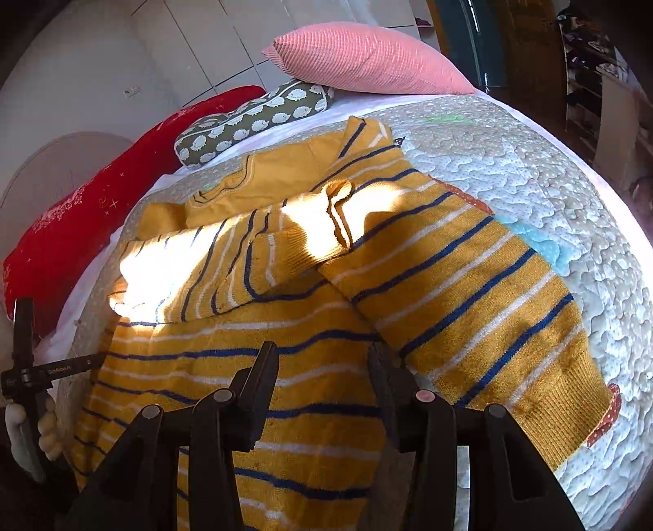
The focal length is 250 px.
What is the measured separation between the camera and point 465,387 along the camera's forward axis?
10.3 cm

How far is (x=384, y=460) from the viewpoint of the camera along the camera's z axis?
0.336 ft

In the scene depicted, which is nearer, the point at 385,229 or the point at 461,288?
the point at 461,288

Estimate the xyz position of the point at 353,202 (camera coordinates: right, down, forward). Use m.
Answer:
(0.025, -0.061, 0.187)

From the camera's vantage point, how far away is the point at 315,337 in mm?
145

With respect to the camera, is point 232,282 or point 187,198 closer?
point 232,282

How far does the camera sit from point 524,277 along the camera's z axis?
12.1 cm

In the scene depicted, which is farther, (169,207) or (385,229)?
(169,207)

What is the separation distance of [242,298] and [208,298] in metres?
0.040

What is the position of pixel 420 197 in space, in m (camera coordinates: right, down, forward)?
(0.078, -0.067, 0.181)

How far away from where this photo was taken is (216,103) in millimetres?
770

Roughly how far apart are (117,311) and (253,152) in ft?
1.206

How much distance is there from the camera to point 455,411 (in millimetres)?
67

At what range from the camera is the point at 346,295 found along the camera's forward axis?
0.153 meters

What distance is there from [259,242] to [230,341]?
7.7 centimetres

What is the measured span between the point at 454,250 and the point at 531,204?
0.102 meters

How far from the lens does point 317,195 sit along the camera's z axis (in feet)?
0.673
